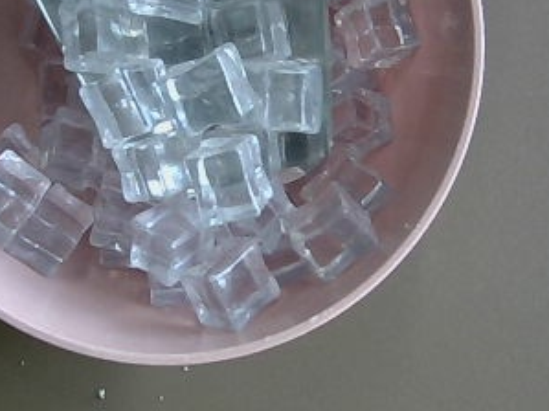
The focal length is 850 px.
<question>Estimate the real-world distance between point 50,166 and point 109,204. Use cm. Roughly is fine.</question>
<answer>3</answer>
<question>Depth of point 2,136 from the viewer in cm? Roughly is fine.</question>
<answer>31</answer>
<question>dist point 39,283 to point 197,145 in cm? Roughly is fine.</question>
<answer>8</answer>
